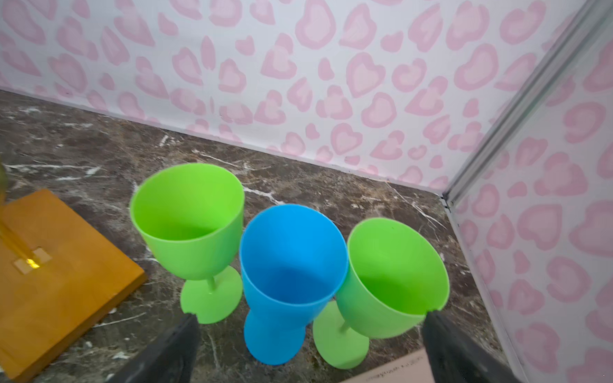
Estimate the distance from the camera to point 158,382. Tell me briefly.
The distance from the camera to point 158,382 is 2.8 inches.
Distance between point 158,382 and point 290,213 please
Answer in a sentence.
Measured point to point, point 158,382 and point 290,213 are 5.8 inches apart.
Please determine how far apart point 444,79 and point 373,353 are. Tell me briefly.
Going straight from point 444,79 to point 373,353 covers 17.6 inches.
